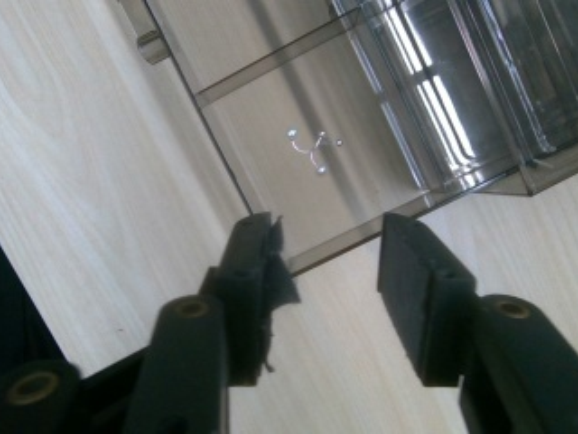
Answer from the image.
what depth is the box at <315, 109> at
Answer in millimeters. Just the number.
223
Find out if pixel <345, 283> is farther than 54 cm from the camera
Nope
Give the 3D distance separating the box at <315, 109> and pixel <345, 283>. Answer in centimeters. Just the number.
10.3
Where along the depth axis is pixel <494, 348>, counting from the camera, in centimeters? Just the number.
6.2
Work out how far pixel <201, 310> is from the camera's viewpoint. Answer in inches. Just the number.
2.8
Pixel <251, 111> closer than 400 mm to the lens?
Yep
